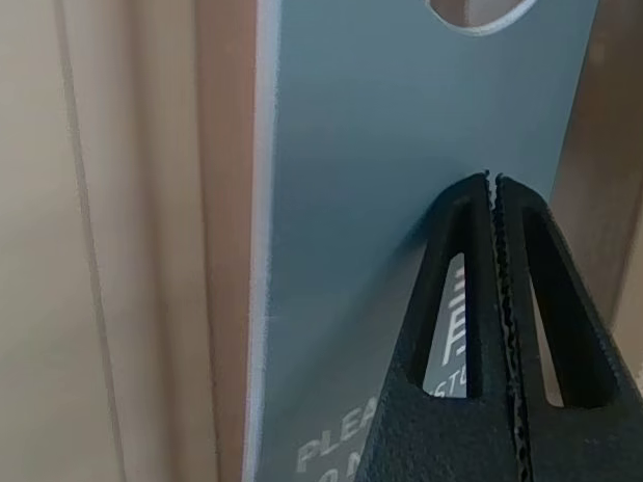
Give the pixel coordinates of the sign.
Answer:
(382, 95)

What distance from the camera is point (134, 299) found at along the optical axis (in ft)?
1.773

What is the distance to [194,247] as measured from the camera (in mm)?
561

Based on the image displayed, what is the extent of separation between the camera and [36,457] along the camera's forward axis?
515 millimetres

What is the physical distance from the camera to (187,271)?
568mm

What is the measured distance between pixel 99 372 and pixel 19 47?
0.235m

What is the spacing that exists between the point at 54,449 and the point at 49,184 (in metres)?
0.199

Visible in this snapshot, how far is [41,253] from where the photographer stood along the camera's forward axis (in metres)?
0.468

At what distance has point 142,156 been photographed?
0.509 meters

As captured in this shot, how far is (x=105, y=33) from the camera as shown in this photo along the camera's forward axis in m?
0.461

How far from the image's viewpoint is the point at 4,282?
1.512 feet

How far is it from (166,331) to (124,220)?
0.109 m

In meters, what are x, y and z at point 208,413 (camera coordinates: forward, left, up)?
(0.633, 0.100, -0.157)

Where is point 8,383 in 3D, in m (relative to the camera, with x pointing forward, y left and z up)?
(0.484, 0.205, -0.095)
